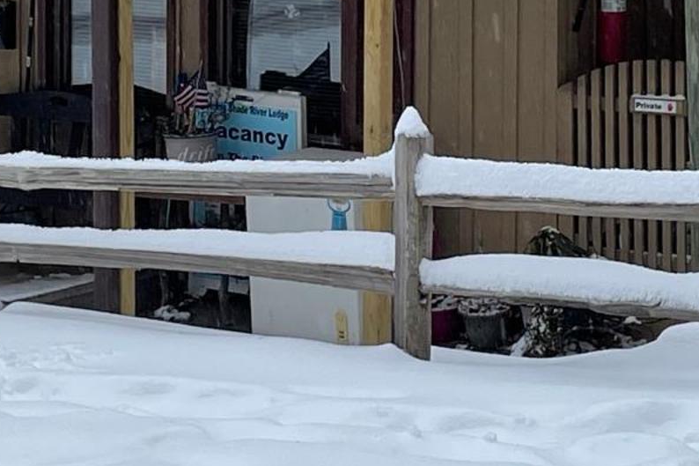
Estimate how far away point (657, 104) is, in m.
9.70
